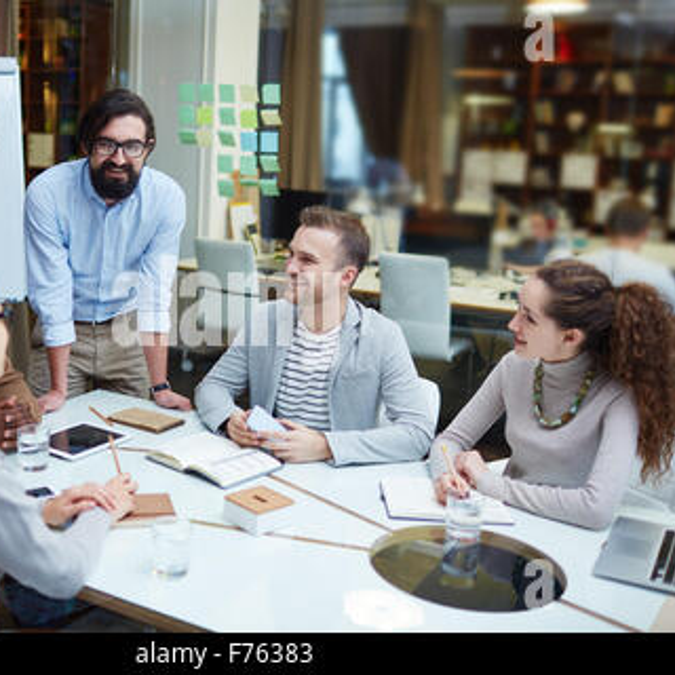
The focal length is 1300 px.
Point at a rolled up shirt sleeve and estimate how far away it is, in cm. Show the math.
Pixel: (49, 266)
Edge pixels: (36, 182), (60, 344)
Size in pixels = √((60 − 36)² + (344 − 182)²) = 164 px
Real size ≈ 43.5 cm
Distance = focal length × real size / size in pixels = 1300 × 43.5 / 164 = 344.8 cm
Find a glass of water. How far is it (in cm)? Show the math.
Pixel: (171, 547)
Edge pixels: (171, 519), (171, 576)
Size in pixels = 576 − 519 = 57 px
Real size ≈ 9.9 cm
Distance = focal length × real size / size in pixels = 1300 × 9.9 / 57 = 225.8 cm
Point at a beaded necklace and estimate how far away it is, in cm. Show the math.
Pixel: (572, 408)
Edge pixels: (532, 410), (593, 378)
Size in pixels = √((593 − 532)² + (410 − 378)²) = 69 px
Real size ≈ 14.3 cm
Distance = focal length × real size / size in pixels = 1300 × 14.3 / 69 = 269.4 cm
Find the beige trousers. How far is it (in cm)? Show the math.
Pixel: (108, 359)
Edge pixels: (68, 368), (142, 351)
Size in pixels = √((142 − 68)² + (368 − 351)²) = 76 px
Real size ≈ 20.8 cm
Distance = focal length × real size / size in pixels = 1300 × 20.8 / 76 = 355.8 cm
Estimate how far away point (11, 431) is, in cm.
278.8
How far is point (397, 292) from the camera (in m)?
4.859
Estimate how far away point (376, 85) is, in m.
1.393
